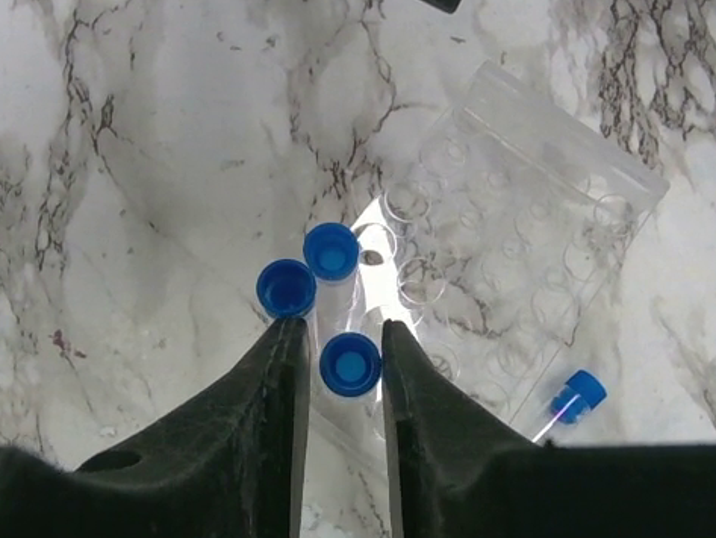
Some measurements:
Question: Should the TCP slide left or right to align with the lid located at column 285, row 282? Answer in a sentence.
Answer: To reach the lid located at column 285, row 282, the hand has to go left.

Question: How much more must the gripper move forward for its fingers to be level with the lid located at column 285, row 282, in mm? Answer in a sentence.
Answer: Along the gripper's pointing direction, the lid located at column 285, row 282 lies ahead of the fingertips by 6 millimeters.

